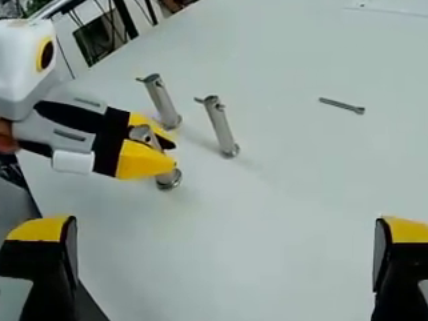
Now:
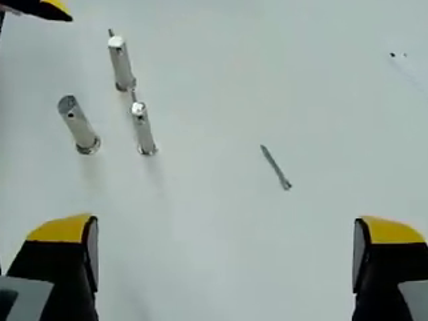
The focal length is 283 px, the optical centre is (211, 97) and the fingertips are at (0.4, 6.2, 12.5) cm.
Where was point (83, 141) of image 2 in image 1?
[164, 177]
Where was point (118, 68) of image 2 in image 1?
[160, 107]
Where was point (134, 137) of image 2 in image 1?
[211, 150]
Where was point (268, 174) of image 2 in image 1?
[340, 112]
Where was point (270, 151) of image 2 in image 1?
[329, 98]
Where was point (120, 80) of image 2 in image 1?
[166, 120]
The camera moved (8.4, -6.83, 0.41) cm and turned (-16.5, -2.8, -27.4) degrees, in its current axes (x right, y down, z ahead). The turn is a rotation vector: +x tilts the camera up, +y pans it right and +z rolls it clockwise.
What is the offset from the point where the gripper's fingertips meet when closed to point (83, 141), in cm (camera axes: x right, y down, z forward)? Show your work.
Match in image 1: (164, 177)
Lens distortion: too large to triangulate
Depth ≈ 24.7 cm
Right of the camera ≈ -12.2 cm
Down from the camera ≈ 4.3 cm
From the fingertips = (right, down, depth) − fingertips = (-12.2, 4.3, 24.7) − (0.4, 6.2, 12.5) = (-12.6, -1.9, 12.2) cm
Between the fingers? no
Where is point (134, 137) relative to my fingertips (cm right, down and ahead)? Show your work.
Match in image 1: (211, 150)
Lens distortion: small
Without the rotation = (211, 150) rotated by (16.5, 2.8, 27.4) degrees = (219, 68)
Shift in x = 219 − 134 = 85 px
Pixels from centre = 219 − 211 = 8 px
Depth = (focal length × move right − pixels from centre × move ahead) / shift = (283 × 8.4 − 8 × 0.41) / 85 = (2377.2 − 3.28) / 85 = 2373.92 / 85 = 27.9 cm
Right of the camera ≈ -8.0 cm
Down from the camera ≈ 4.2 cm
From the fingertips = (right, down, depth) − fingertips = (-8.0, 4.2, 27.9) − (0.4, 6.2, 12.5) = (-8.4, -2.0, 15.4) cm
Between the fingers? no
